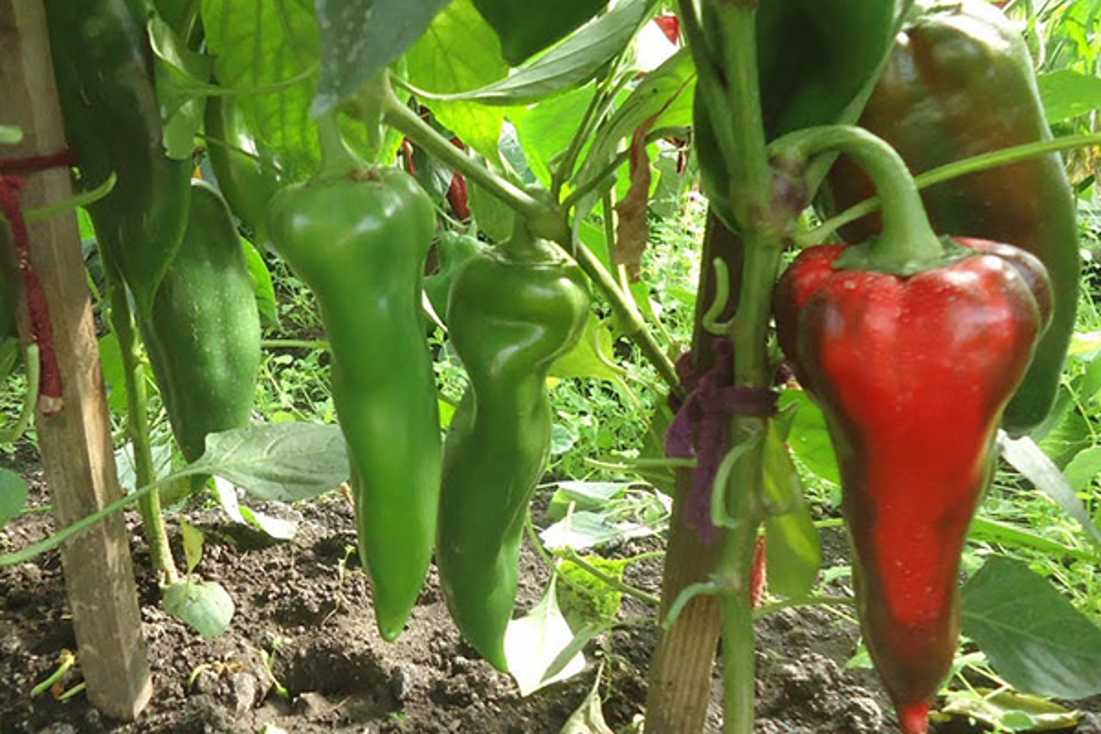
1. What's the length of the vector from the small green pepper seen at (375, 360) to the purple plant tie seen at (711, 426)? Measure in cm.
about 10.0 cm
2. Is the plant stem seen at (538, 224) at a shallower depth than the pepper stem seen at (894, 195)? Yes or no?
no
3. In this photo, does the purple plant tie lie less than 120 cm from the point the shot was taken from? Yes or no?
yes
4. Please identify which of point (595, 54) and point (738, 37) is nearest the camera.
point (738, 37)
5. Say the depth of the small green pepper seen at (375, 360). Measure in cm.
about 49.4 cm
